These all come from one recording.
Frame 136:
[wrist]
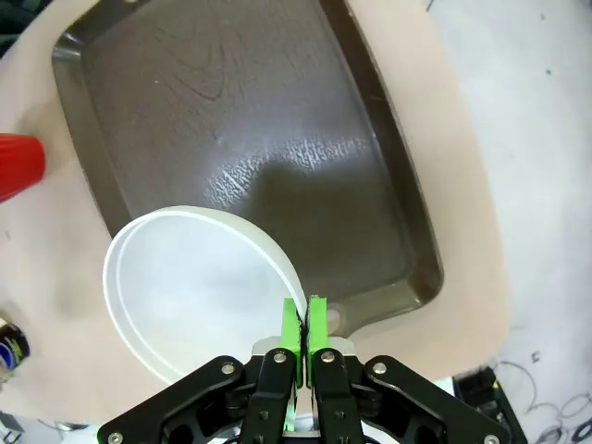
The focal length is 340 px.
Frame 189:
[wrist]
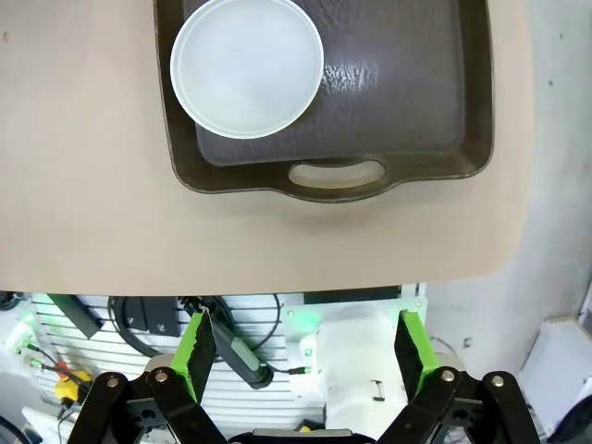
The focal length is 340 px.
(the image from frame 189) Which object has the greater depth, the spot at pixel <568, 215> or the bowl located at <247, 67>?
the spot at pixel <568, 215>
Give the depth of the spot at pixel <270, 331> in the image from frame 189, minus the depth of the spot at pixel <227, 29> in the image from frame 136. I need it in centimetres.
31.1 cm
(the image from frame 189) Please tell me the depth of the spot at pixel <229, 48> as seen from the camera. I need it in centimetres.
roughly 25.2 cm
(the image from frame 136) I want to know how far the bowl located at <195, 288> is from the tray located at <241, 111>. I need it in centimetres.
roughly 16.7 cm
